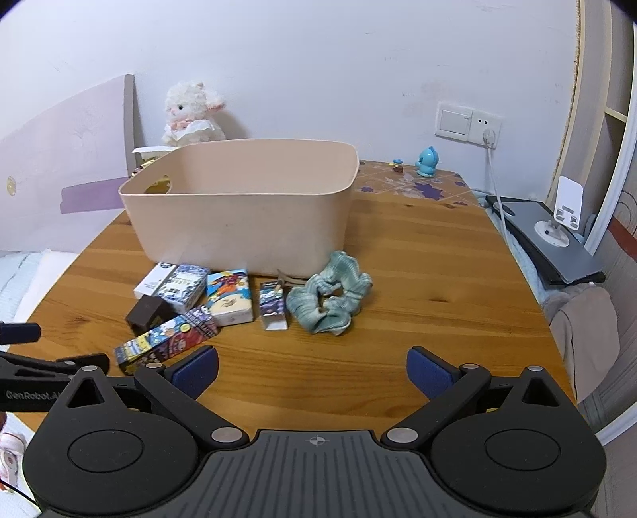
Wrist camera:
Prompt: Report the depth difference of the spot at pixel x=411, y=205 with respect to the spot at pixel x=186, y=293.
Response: 203 millimetres.

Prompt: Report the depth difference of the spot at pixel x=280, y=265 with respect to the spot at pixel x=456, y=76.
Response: -182 millimetres.

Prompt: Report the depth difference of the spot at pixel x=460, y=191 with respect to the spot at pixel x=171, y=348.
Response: 309 millimetres.

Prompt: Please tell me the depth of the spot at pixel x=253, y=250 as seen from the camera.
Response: 320 millimetres.

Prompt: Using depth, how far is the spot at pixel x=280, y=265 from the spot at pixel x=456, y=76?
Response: 613 millimetres.

